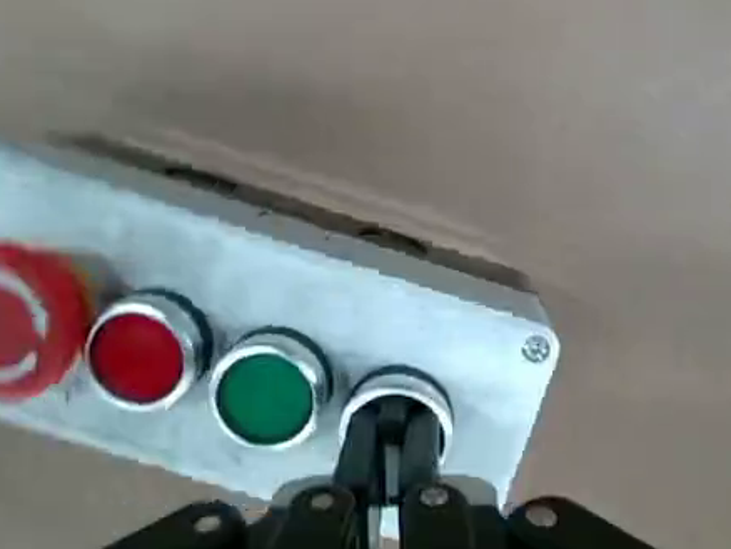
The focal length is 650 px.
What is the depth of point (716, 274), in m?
0.23
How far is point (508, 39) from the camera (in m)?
0.22
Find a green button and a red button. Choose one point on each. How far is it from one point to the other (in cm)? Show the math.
Green button: at (262, 397), depth ≈ 15.7 cm
Red button: at (4, 309), depth ≈ 14.7 cm
Gap across the image ≈ 6.2 cm
Depth gap = 15.7 - 14.7 = 1.0 cm
Straight-line distance = sqrt(gap across the image^2 + depth gap^2) = sqrt(6.2^2 + 1.0^2) = 6.3 cm
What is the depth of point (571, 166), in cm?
22.5
